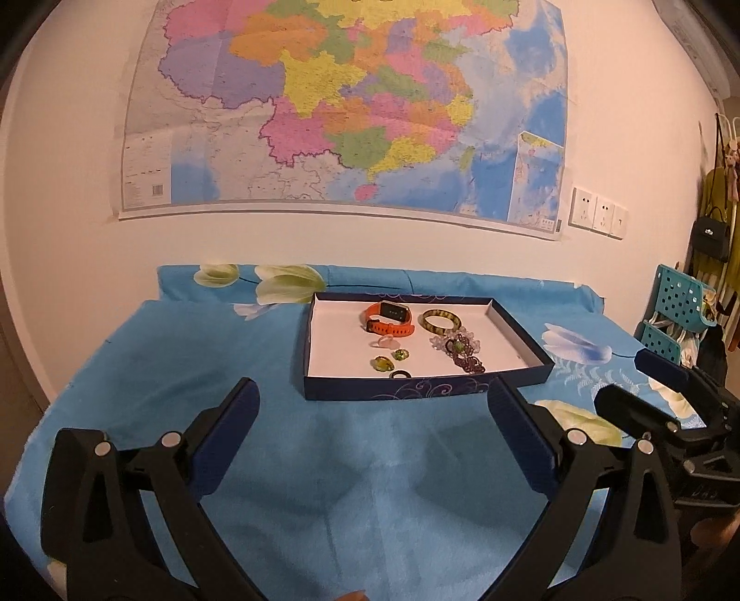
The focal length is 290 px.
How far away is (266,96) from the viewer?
1.162 feet

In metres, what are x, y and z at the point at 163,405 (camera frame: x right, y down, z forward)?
(-0.206, 0.106, 0.210)

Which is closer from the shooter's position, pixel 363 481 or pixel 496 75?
pixel 363 481

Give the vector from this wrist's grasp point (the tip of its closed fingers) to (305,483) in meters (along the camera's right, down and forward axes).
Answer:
(-0.051, 0.106, 0.048)

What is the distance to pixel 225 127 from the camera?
0.36 m

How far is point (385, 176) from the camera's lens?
0.44m

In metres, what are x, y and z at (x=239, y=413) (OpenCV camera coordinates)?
(-0.047, 0.041, 0.087)

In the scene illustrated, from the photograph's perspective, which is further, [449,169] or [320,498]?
[449,169]

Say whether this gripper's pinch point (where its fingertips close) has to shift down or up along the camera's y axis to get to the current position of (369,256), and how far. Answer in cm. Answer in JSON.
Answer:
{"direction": "up", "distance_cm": 10.7}

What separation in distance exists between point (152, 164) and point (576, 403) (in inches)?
29.93

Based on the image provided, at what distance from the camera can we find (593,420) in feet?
0.78

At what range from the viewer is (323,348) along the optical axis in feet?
1.12

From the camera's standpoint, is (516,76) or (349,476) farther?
(516,76)

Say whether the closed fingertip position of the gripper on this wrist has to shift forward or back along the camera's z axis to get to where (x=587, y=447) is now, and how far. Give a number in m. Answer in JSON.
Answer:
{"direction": "back", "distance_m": 0.076}

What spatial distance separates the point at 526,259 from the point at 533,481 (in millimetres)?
565

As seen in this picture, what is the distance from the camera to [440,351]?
1.178 feet

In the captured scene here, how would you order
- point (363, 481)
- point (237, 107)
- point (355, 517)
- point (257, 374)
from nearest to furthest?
point (355, 517) → point (363, 481) → point (257, 374) → point (237, 107)

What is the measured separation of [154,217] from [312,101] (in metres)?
0.35

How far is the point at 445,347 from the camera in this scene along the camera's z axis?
1.197 ft

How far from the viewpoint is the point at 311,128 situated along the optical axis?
1.281 feet

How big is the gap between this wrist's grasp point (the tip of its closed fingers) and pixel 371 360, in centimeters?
20.4

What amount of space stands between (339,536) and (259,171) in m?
0.48

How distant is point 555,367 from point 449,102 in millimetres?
454

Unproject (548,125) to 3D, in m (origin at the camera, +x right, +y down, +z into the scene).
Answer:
(0.358, -0.351, 0.418)

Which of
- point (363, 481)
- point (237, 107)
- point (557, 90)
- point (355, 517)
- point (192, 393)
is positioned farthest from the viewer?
point (557, 90)

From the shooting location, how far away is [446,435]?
0.24 meters

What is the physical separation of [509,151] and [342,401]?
503mm
